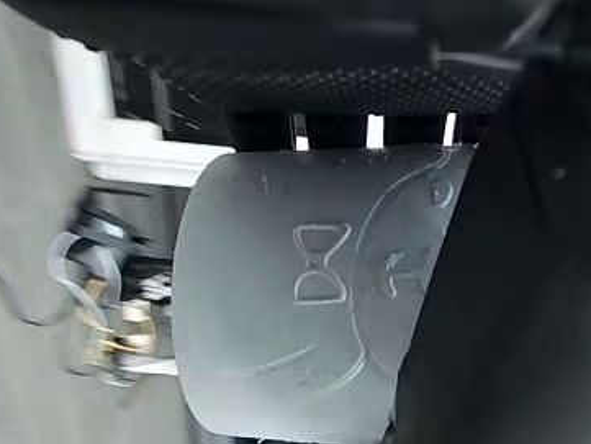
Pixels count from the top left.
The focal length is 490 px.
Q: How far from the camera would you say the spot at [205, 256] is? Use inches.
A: 3.5
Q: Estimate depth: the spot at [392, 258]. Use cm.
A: 7.7
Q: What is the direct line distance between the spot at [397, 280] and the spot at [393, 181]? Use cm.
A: 1.7
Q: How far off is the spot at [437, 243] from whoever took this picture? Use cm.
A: 7.5
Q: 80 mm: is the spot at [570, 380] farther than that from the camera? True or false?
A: false
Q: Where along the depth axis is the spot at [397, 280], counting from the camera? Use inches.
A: 3.0
